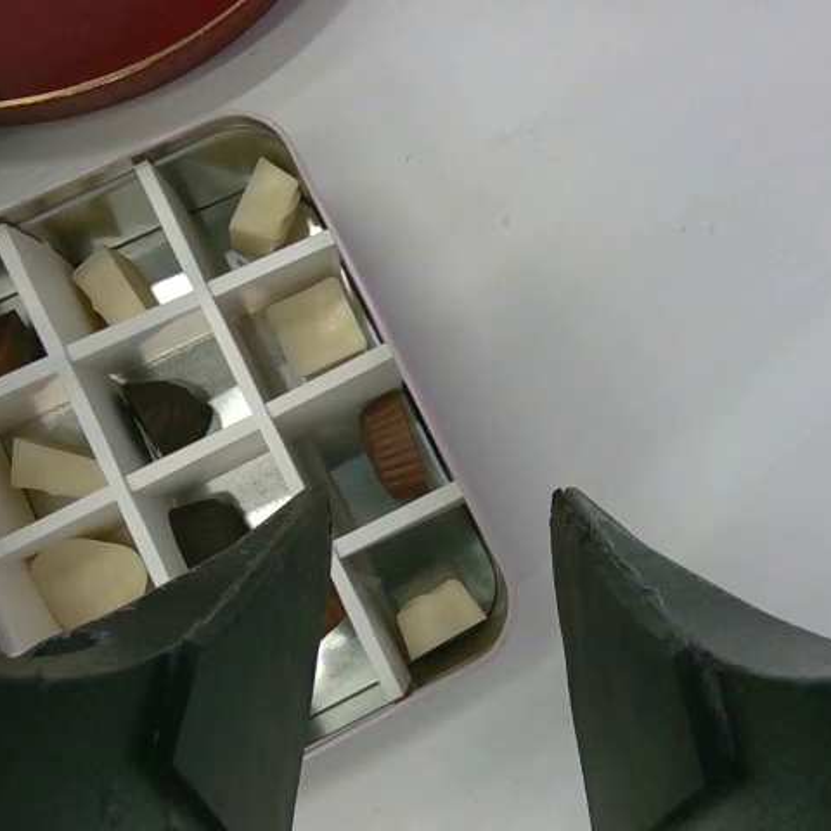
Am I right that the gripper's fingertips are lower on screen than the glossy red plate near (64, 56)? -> yes
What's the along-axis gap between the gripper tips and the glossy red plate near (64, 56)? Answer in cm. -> 20.1 cm
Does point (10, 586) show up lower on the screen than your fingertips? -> yes
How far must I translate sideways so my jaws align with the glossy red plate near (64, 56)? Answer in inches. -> 5.6 in to the left
